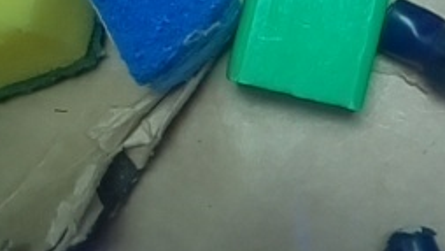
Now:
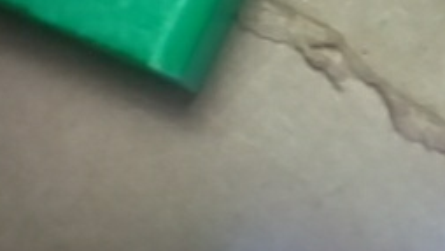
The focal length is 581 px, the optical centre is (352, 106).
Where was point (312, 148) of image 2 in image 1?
[417, 125]
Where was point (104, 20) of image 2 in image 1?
[325, 92]
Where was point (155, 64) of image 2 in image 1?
[350, 107]
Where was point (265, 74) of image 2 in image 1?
[386, 92]
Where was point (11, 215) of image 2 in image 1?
[279, 182]
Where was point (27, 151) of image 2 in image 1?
[279, 151]
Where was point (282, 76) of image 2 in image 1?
[395, 91]
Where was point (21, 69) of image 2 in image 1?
[266, 111]
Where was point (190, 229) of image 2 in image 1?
[365, 174]
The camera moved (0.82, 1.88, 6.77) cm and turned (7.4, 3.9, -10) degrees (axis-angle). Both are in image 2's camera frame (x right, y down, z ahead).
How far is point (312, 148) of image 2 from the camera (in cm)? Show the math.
Same point in image 1: (417, 125)
Lens distortion: small
Without the rotation = (417, 125) rotated by (-7.4, -3.9, 10) degrees = (367, 208)
Shift in y = 208 - 148 = 60 px
Pixels from centre = 208 - 106 = 102 px
Depth = (focal length · move down - pixels from centre · move ahead) / shift = (581 · 1.88 - 102 · 6.77) / 60 = (1092.28 - 690.54) / 60 = 401.74 / 60 = 6.7 cm
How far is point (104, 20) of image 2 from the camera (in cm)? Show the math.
Same point in image 1: (325, 92)
Lens distortion: small
Without the rotation = (325, 92) rotated by (-7.4, -3.9, 10) degrees = (281, 159)
Shift in x = 281 - 104 = 177 px
Pixels from centre = 281 - 352 = -71 px
Depth = (focal length · move right - pixels from centre · move ahead) / shift = (581 · 0.82 - (-71) · 6.77) / 177 = (476.42 - (-480.67)) / 177 = 957.09 / 177 = 5.4 cm
